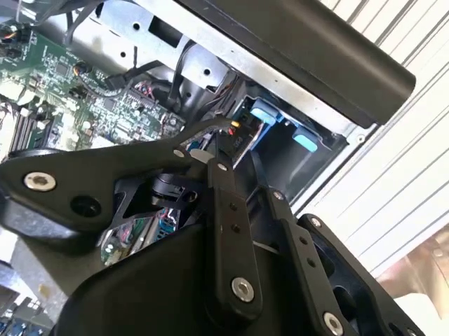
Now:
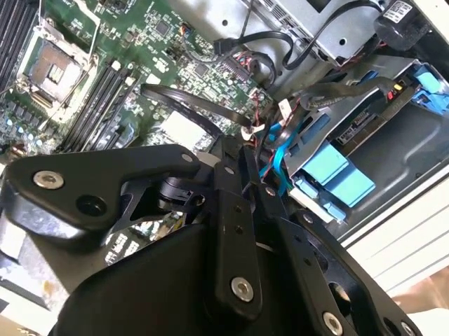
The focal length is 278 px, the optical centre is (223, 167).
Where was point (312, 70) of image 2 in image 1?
hidden
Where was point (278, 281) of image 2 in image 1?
on the gripper
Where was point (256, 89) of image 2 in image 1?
[165, 115]
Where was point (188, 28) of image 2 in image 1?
[82, 67]
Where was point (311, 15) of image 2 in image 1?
[168, 50]
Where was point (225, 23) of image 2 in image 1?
[123, 55]
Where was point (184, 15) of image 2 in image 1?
[81, 52]
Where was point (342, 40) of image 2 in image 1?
[206, 70]
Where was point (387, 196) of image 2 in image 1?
hidden
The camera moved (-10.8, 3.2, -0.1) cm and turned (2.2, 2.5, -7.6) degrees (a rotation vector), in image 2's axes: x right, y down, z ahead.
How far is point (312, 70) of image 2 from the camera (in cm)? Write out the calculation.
Match in image 1: hidden, so can't triangulate
Depth by eye: about 31.4 cm
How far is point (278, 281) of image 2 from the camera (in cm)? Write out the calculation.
Match in image 1: it moves with the camera, so can't triangulate
Depth by eye: about 8.0 cm
